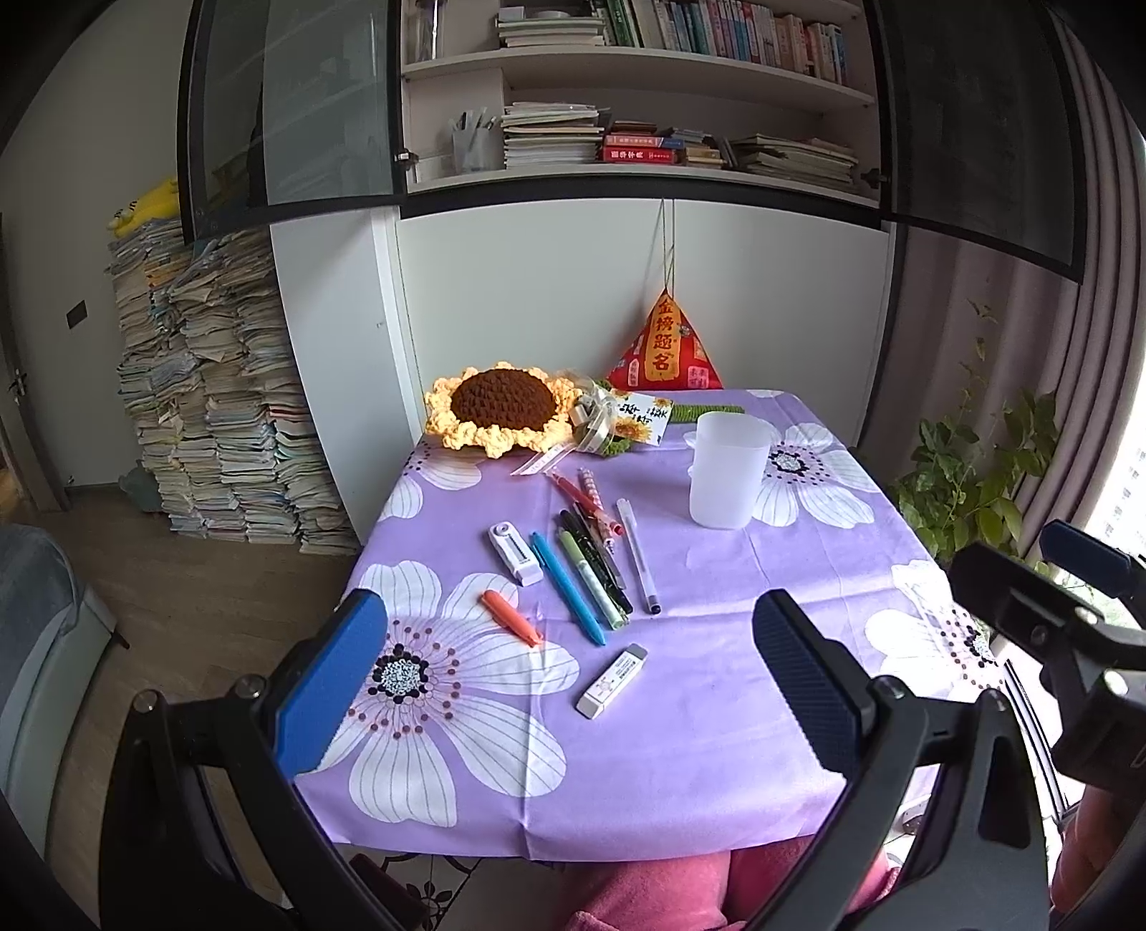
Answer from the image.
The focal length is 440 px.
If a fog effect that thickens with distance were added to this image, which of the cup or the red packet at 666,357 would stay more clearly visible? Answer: the cup
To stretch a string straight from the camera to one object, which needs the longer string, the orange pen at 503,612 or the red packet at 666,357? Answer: the red packet
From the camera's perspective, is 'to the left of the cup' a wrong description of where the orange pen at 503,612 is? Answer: no
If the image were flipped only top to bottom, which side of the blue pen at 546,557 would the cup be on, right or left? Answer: right
